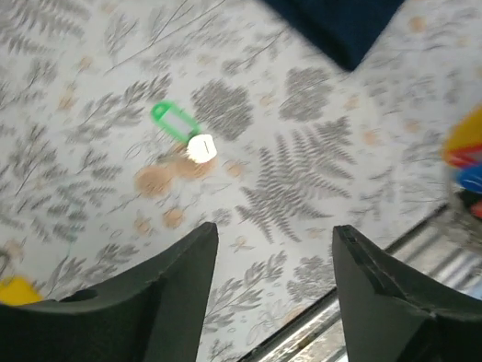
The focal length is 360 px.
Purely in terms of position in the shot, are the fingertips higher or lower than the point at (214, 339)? higher
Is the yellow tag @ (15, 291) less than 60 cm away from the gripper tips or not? yep
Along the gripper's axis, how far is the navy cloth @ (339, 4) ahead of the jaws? 30.3 cm
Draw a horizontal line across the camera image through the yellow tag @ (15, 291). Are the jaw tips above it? yep
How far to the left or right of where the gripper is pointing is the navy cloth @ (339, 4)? right 6.5 cm
